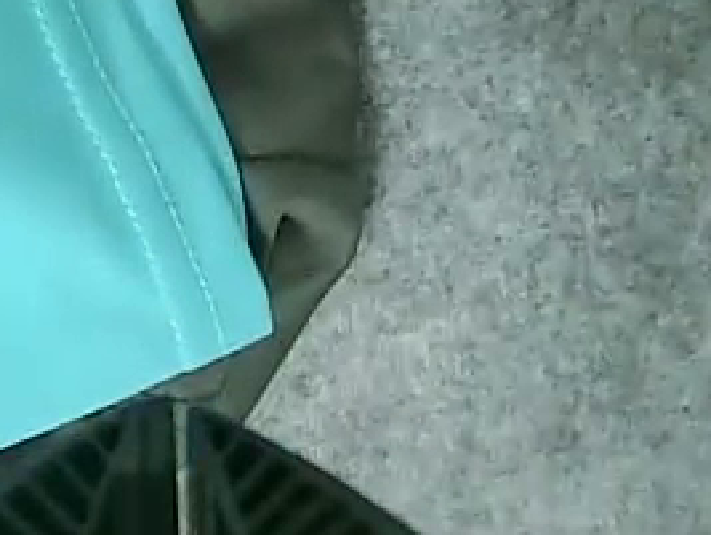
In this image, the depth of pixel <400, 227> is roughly 23.8 centimeters.
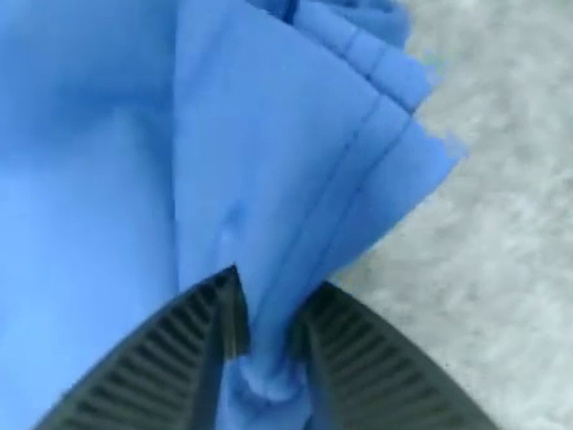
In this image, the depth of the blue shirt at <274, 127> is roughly 13.2 centimeters.
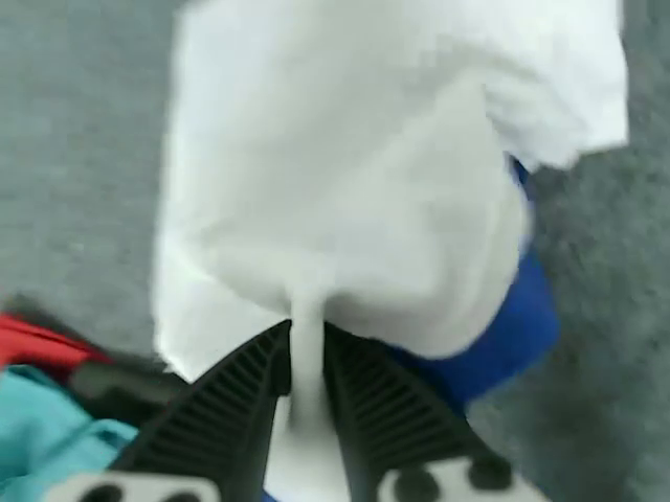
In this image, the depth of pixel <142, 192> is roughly 26.5 centimeters.
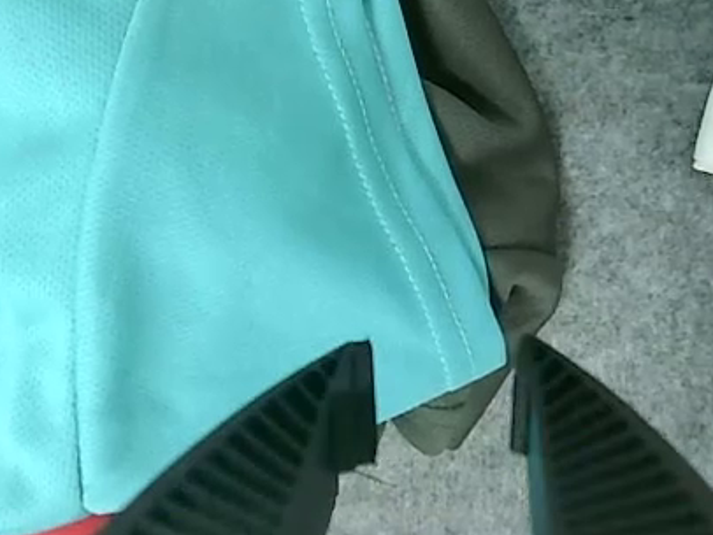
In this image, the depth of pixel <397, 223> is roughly 18.3 centimeters.
